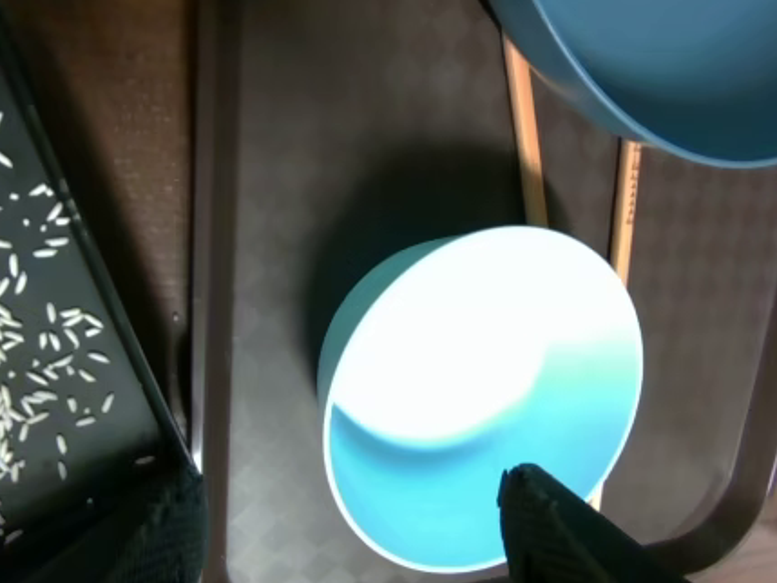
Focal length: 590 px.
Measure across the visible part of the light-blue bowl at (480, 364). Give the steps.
Actual span ≈ 11.5 cm
Edge pixels: (324, 431), (642, 368)
Span in the image = √((642 − 324)² + (431 − 368)²) = 324 px
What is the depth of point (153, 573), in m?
0.077
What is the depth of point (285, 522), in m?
0.228
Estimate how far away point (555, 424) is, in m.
0.233
